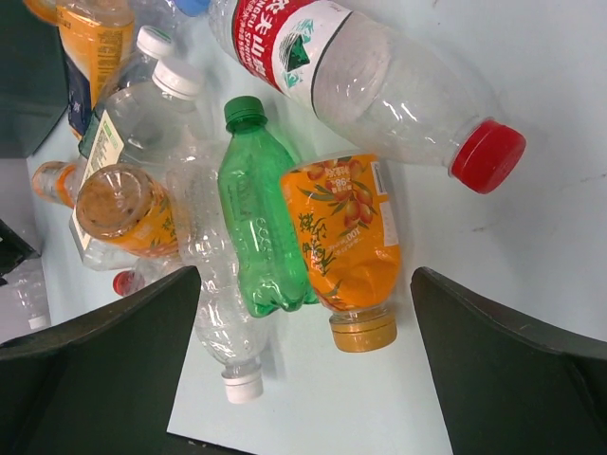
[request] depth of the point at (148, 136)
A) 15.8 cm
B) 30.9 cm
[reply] B
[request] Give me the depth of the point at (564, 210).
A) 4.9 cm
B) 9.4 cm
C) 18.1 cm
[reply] C
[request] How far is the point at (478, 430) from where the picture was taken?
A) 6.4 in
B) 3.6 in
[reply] B
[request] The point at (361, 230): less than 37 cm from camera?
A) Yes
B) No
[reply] A
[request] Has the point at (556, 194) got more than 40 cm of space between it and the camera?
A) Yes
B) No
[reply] B
